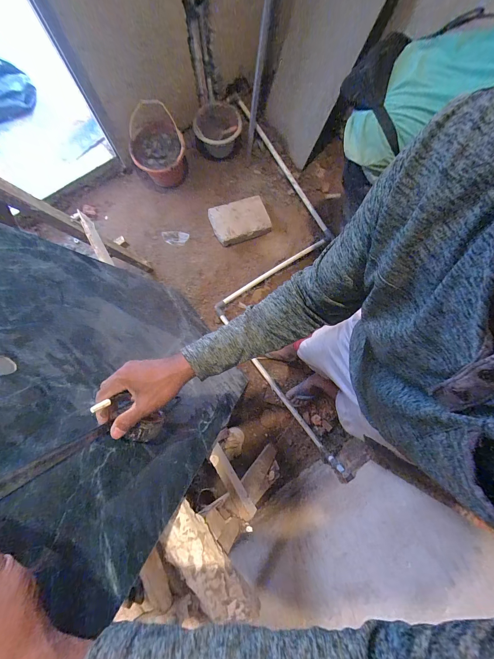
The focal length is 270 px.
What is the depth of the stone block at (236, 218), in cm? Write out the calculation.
Endpoints: (212, 229), (268, 213)
Real span ≈ 32.0 cm
Span in pixels = sqrt((268 - 212)^2 + (229 - 213)^2) = 58 px
Distance = focal length * real span / span in pixels = 270 * 32.0 / 58 = 149.0 cm
